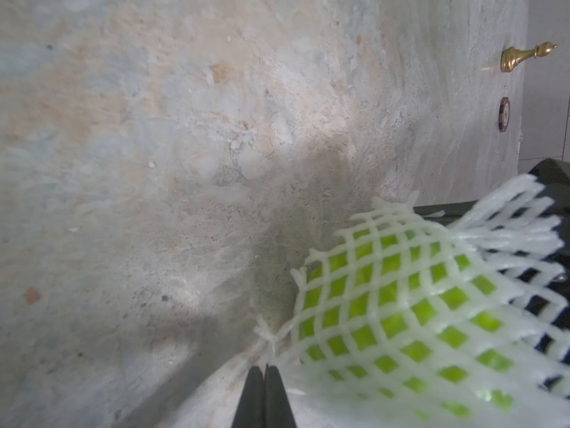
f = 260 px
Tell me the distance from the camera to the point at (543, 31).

About 17.5 inches

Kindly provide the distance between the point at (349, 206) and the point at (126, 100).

About 4.6 inches

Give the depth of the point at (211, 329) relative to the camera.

About 3.7 inches

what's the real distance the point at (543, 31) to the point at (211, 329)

About 24.6 inches

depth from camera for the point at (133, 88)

About 2.8 inches

